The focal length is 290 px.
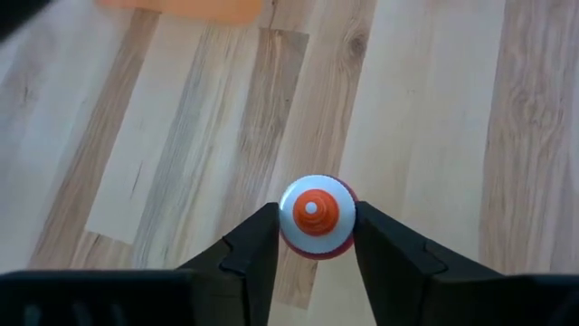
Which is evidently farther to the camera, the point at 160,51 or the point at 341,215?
the point at 160,51

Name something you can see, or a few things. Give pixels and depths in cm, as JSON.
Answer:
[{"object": "upright orange food coloring bottle", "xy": [315, 217], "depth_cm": 9.8}]

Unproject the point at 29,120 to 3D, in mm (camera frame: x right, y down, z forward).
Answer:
(-221, -38, 244)

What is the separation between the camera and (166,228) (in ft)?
0.680

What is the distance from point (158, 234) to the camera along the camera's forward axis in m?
0.207

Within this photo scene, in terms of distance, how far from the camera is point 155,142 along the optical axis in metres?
0.223

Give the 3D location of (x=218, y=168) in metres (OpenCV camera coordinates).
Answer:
(-0.052, 0.002, 0.211)

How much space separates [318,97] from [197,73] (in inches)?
3.86

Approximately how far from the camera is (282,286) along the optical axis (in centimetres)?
18.8

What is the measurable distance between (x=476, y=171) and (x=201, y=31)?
0.749 feet

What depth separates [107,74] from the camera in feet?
0.795

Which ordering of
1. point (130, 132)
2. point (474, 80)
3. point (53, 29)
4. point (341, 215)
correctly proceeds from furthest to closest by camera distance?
point (53, 29) → point (130, 132) → point (474, 80) → point (341, 215)

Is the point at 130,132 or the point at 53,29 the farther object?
the point at 53,29

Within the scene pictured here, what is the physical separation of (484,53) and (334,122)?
113 millimetres

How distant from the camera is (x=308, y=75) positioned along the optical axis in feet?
0.708

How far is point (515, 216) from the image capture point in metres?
0.177

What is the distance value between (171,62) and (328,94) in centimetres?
13.0

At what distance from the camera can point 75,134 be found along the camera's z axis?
0.771 feet
